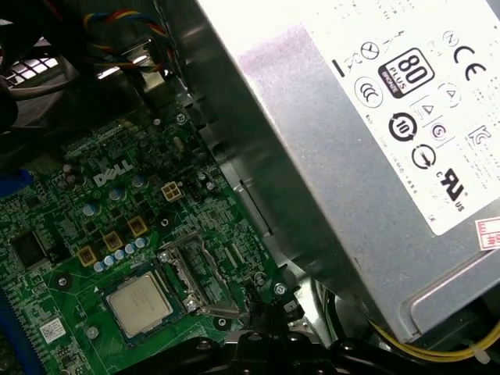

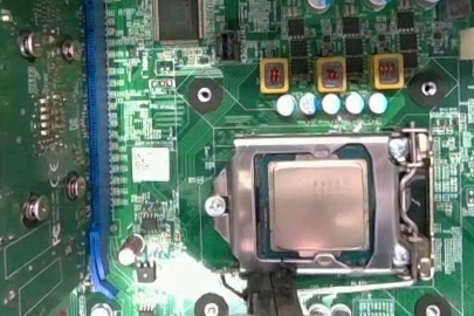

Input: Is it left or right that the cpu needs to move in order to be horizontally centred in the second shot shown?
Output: left
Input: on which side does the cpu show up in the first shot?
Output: left
